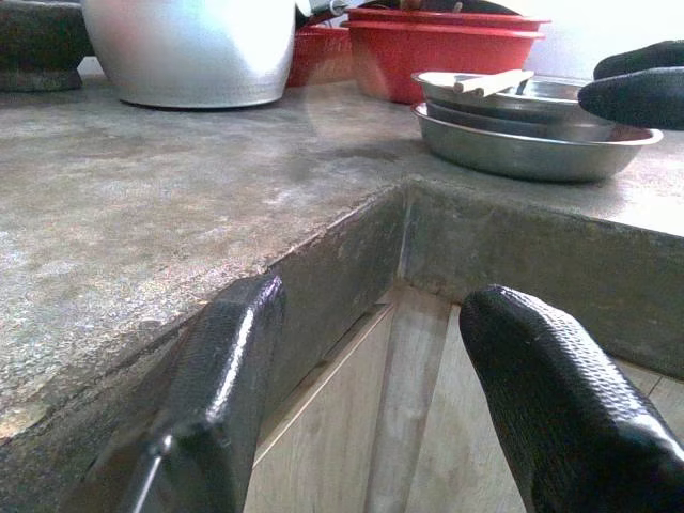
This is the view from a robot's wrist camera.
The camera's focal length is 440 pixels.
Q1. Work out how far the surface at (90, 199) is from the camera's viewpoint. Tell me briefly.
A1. It's 205mm away.

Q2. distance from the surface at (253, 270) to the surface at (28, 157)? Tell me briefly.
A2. They're about 198mm apart.

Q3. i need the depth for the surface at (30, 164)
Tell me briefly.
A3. 245mm, roughly.

